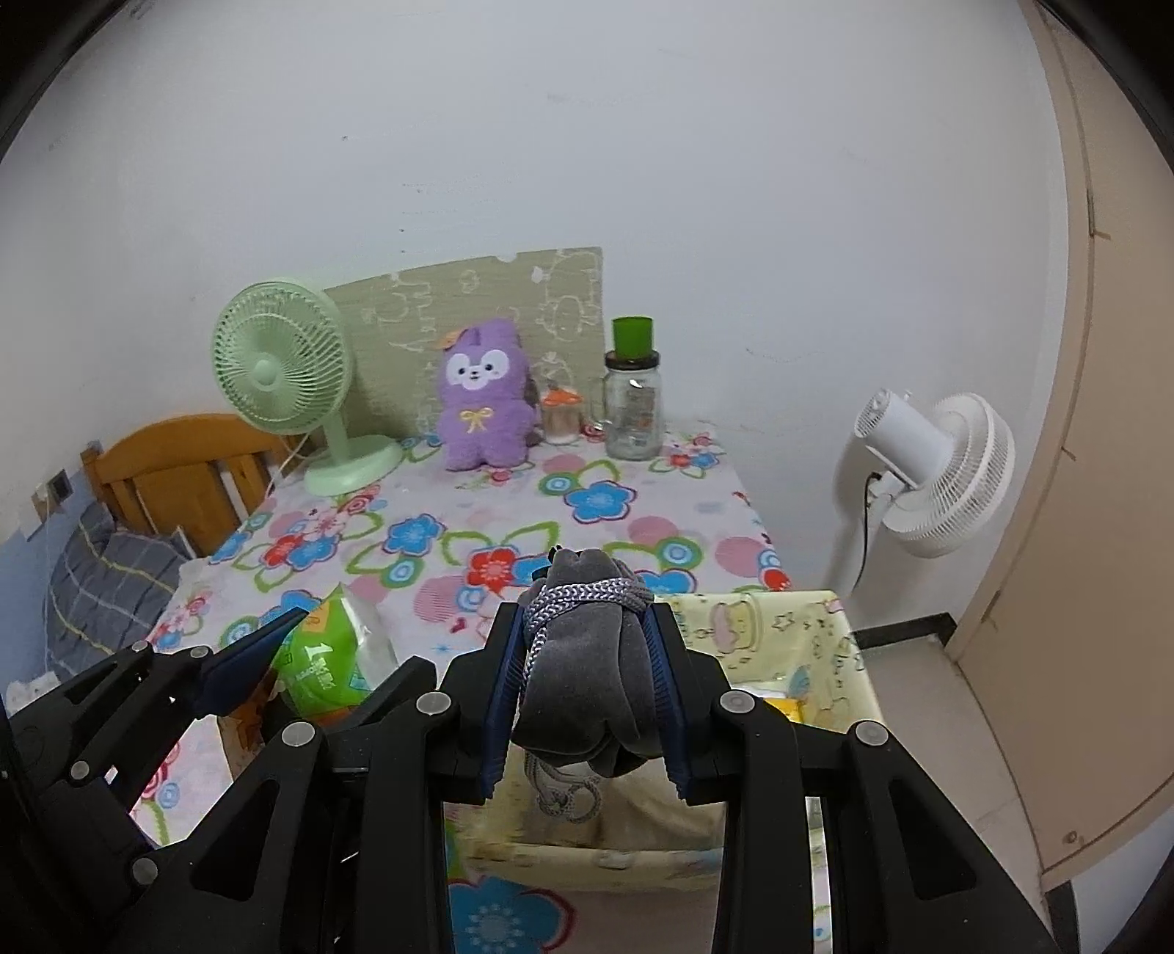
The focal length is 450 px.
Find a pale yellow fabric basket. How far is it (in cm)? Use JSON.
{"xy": [776, 643], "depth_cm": 25.5}
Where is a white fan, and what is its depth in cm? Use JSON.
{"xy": [947, 459], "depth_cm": 52.1}
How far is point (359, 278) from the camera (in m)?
0.596
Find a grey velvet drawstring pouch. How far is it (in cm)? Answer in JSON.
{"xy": [588, 704], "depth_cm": 9.0}
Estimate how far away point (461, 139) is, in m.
0.484
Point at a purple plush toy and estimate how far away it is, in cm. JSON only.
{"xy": [486, 419], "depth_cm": 58.8}
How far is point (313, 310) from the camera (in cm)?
43.1
